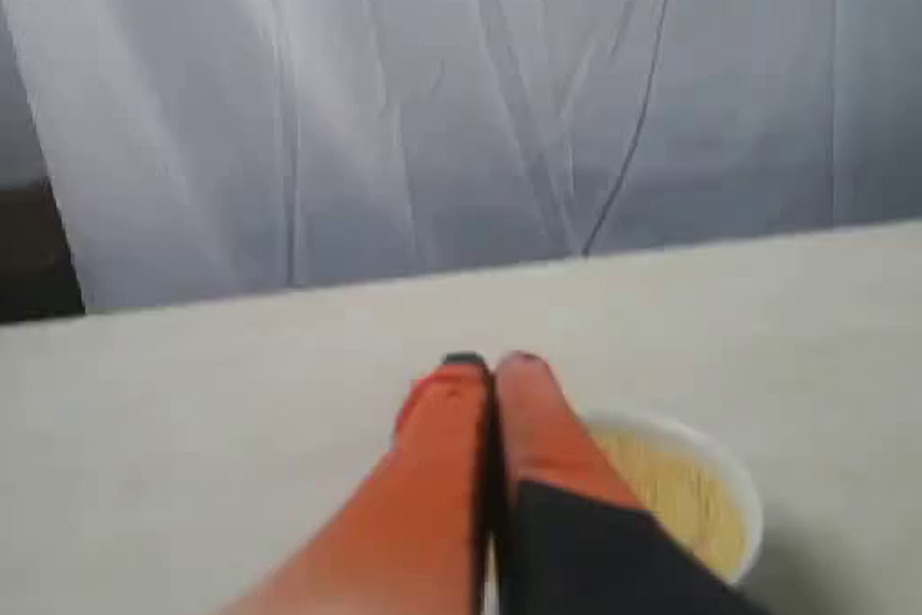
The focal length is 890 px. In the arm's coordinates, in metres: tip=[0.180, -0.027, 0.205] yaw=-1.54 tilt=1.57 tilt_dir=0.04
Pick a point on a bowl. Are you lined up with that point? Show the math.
Bowl: pixel (732, 483)
Spot straight below the gripper: below the picture
Offset right in the picture ≈ 0.086 m
Offset up in the picture ≈ 0.207 m
Picture right, in the arm's axes = (cos(yaw), sin(yaw)) = (cos(-1.54), sin(-1.54)) = (0.031, -1.000)
Picture up, in the arm's axes = (-sin(yaw), cos(yaw)) = (1.000, 0.031)
Move = offset right × picture right + offset up × picture up = 0.086 × (0.031, -1.000) + 0.207 × (1.000, 0.031) = (0.210, -0.080) m
New position = tip + move = (0.180, -0.027) + (0.210, -0.080) = (0.390, -0.107) m
Distance to move = √(0.210² + (-0.080)²) = 0.225 m
Lined up (within 0.02 m)? 0.225 ≥ 0.02, so no
